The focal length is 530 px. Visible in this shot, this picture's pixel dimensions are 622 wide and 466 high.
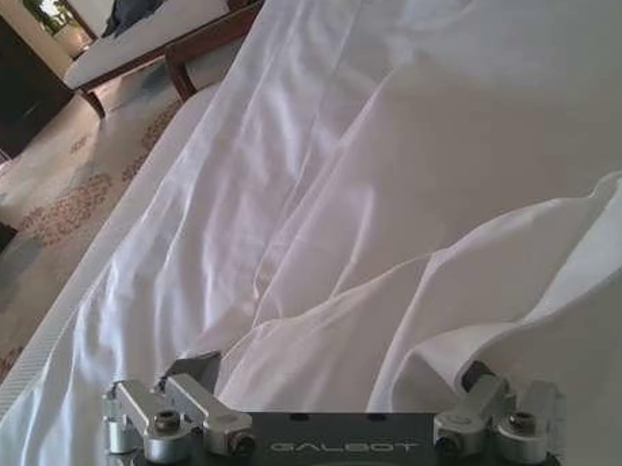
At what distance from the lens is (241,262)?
66.2 cm

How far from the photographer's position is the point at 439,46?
0.439 meters

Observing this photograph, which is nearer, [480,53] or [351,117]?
[480,53]

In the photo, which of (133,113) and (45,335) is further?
(133,113)

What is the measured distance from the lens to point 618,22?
0.358m

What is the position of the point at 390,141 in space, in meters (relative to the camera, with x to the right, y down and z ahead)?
(0.058, -0.066, 0.387)

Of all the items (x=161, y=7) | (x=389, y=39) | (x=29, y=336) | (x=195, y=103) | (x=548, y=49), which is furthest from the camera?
(x=161, y=7)

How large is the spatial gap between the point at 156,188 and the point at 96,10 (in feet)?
10.796

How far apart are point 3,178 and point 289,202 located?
13.666ft

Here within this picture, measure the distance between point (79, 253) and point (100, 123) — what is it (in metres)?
1.606

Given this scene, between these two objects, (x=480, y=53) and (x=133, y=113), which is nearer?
(x=480, y=53)

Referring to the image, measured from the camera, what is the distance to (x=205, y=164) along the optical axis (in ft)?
2.984

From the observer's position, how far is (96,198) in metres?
2.830

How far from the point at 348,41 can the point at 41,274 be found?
219.2 cm

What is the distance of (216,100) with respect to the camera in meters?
1.099

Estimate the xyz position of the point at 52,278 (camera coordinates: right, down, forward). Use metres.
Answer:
(-1.210, 0.213, 2.449)

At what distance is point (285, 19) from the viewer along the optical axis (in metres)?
1.215

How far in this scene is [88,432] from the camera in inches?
23.12

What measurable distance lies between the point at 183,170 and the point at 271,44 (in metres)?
0.396

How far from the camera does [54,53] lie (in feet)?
15.813

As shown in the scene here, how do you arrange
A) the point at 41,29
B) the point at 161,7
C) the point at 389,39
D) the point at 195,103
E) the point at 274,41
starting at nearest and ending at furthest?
the point at 389,39, the point at 274,41, the point at 195,103, the point at 161,7, the point at 41,29

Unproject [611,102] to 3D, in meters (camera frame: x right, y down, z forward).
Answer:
(0.176, -0.077, 0.314)

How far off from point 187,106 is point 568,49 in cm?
152.8
